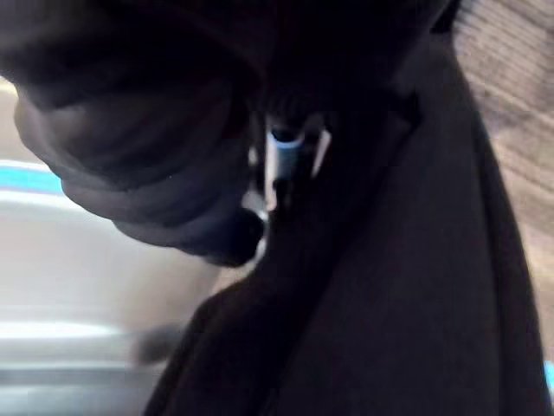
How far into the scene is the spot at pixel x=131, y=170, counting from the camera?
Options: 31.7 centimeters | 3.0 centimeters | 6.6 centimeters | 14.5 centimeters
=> 6.6 centimeters
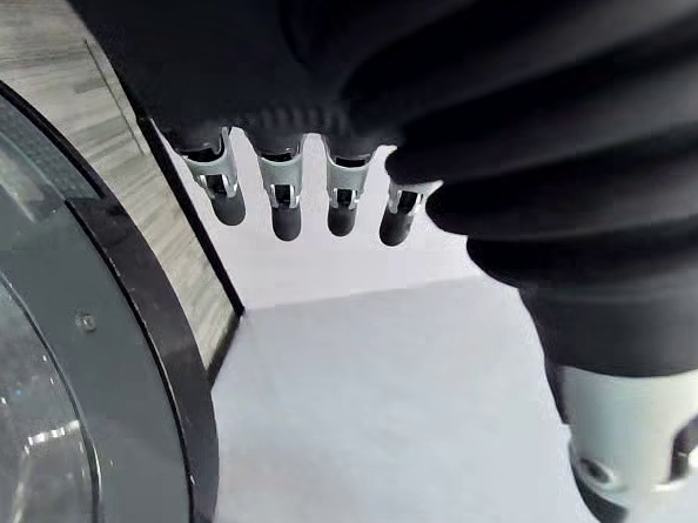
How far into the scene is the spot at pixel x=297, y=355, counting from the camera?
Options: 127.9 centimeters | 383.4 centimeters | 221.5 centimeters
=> 127.9 centimeters
